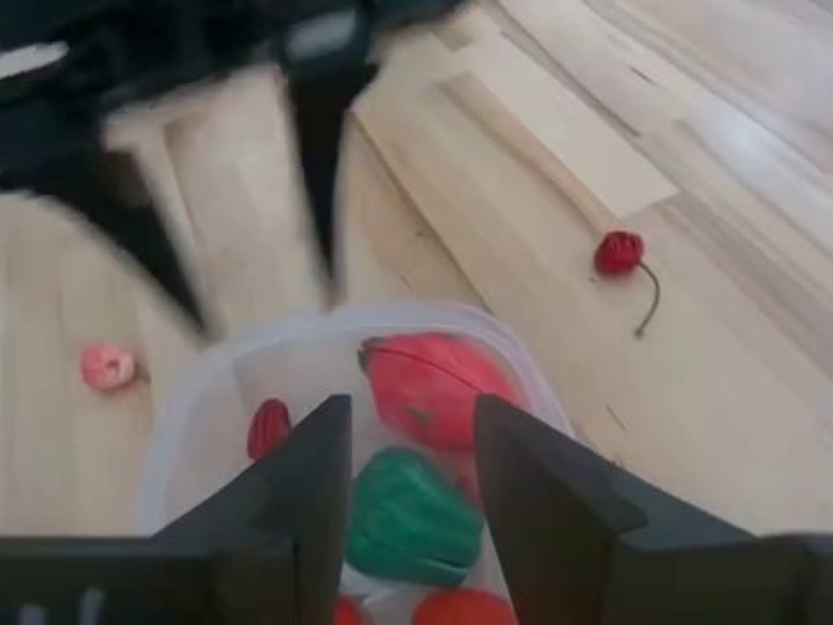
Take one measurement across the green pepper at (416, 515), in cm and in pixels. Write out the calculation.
True span ≈ 4.2 cm
Endpoints: (406, 580), (426, 460)
Apparent span = sqrt((426 - 406)^2 + (580 - 460)^2) = 122 px
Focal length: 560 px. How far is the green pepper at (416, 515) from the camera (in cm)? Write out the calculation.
Depth = focal length * true span / apparent span = 560 * 4.2 / 122 = 19.3 cm
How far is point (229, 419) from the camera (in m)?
0.279
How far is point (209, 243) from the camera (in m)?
0.362
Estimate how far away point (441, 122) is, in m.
0.389
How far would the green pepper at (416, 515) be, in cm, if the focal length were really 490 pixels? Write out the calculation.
Depth = focal length * true span / apparent span = 490 * 4.2 / 122 = 16.9 cm
